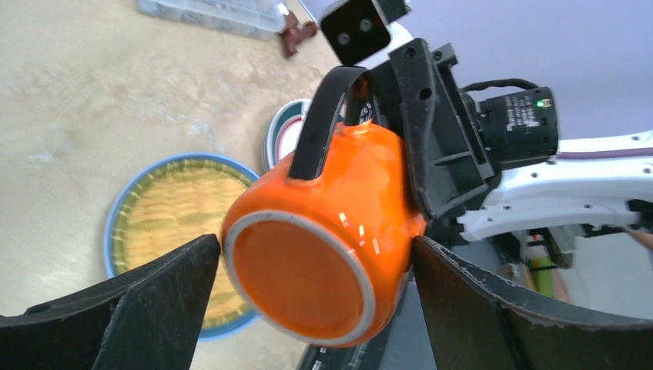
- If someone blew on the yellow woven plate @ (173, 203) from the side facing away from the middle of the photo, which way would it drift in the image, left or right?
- Right
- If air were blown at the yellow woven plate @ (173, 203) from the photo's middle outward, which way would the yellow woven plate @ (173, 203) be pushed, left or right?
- Left
